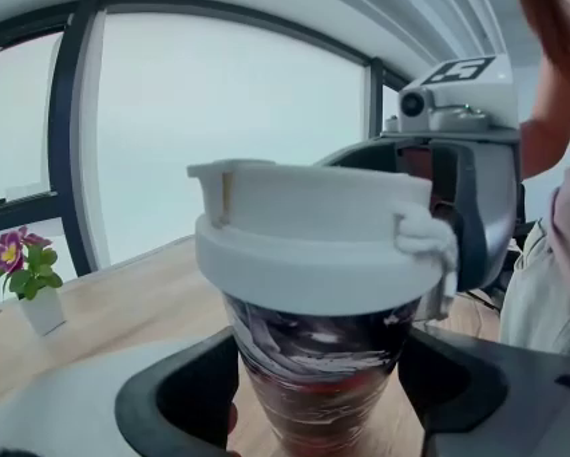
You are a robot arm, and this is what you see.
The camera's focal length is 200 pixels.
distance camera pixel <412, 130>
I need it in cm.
It's about 12.3 cm away.
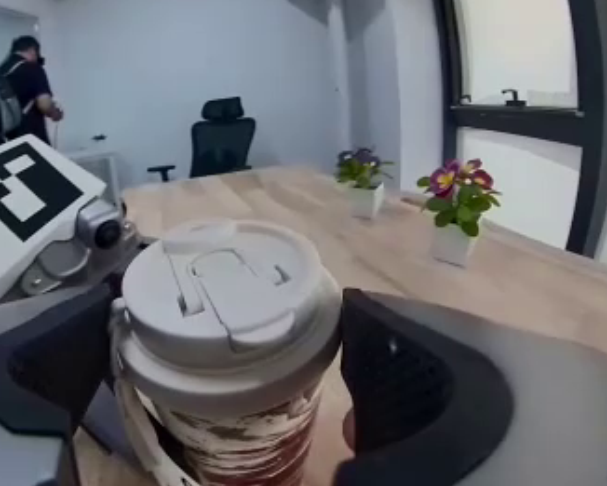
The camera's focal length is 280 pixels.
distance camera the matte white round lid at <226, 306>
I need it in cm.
It's about 8.3 cm away.
